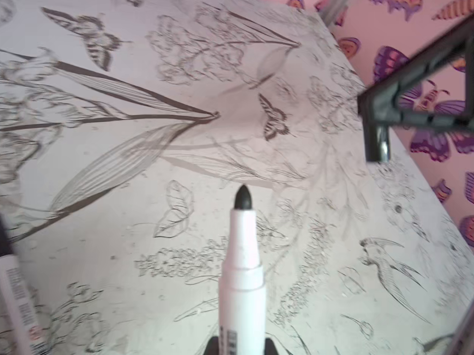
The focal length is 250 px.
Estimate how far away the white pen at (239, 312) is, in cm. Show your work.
True size ≈ 1.3 cm
Endpoints: (219, 312), (265, 312)
Size in the image = 265 − 219 = 46 px
Distance = focal length × true size / size in the image = 250 × 1.3 / 46 = 7.1 cm
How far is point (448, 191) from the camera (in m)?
0.584
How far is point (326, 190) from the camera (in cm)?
39.9
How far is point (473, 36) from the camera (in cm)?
11.6
